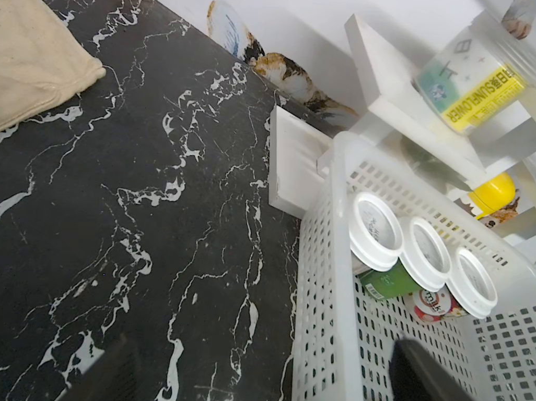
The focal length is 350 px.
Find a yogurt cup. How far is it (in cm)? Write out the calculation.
Position in the image: (374, 227)
Opposite edges: (372, 194), (379, 270)
Apparent size = sqrt((379 - 372)**2 + (270 - 194)**2) = 76 px
Physical size ~ 7.0 cm
Depth = focal length * physical size / apparent size = 350 * 7.0 / 76 = 32.2 cm
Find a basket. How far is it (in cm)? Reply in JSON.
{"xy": [514, 355], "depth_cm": 41.9}
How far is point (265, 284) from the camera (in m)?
0.32
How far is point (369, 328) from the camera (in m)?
0.35
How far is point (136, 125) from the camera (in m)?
0.33
